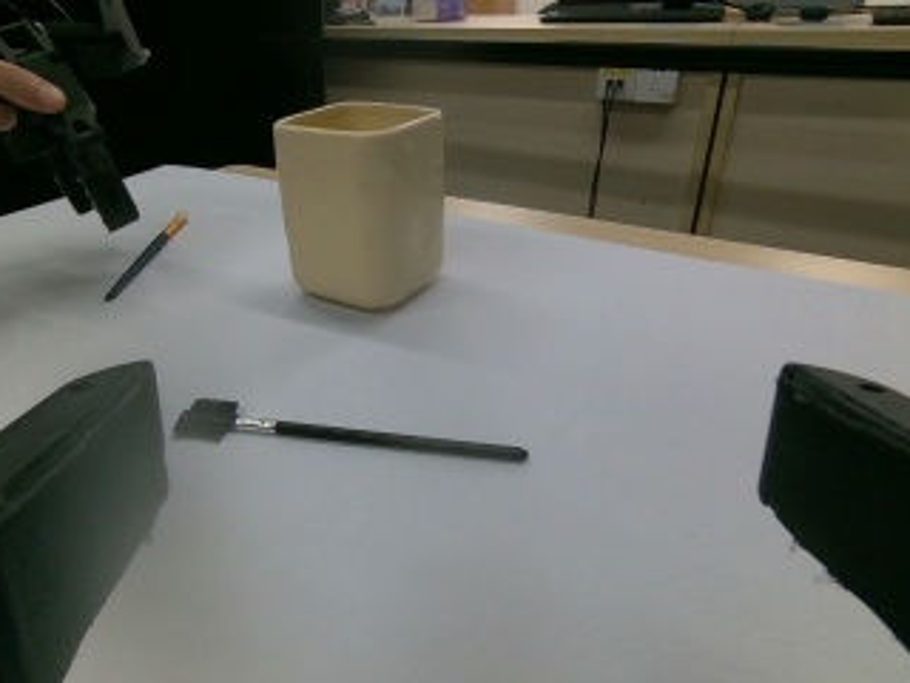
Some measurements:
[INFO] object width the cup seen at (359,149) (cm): 9.8
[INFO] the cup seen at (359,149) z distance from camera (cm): 33.0
